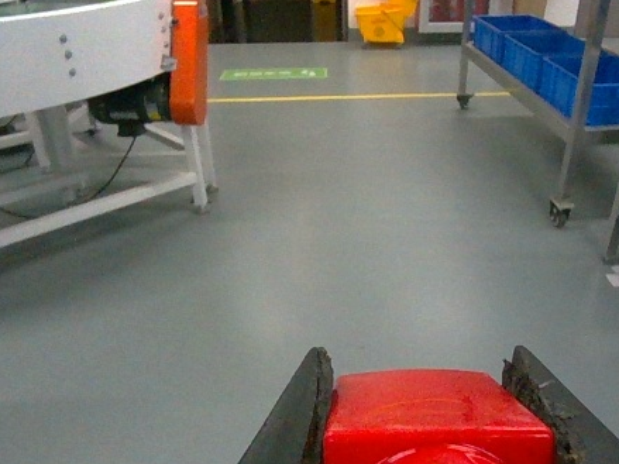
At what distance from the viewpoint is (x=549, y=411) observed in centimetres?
7.4

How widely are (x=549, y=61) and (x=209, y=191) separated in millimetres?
1524

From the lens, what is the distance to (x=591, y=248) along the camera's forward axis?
1988 mm

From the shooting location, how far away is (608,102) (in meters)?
1.925

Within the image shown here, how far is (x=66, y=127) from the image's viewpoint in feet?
7.805

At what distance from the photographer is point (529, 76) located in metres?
2.406

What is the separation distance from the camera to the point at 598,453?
0.068 meters

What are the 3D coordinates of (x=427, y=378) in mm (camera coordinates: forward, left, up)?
(94, -20, -25)

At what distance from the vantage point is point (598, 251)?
6.452 feet

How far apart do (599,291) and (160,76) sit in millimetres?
1642

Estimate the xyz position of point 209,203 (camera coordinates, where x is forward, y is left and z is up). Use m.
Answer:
(2.460, 0.420, 0.117)

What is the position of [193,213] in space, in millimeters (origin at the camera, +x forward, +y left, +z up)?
(2383, 469, 73)

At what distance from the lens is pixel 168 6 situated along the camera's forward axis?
1954 mm

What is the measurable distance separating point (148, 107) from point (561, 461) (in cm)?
208.1

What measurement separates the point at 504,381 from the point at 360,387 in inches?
0.90

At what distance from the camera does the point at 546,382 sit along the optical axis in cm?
8.0

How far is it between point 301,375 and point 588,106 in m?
2.102
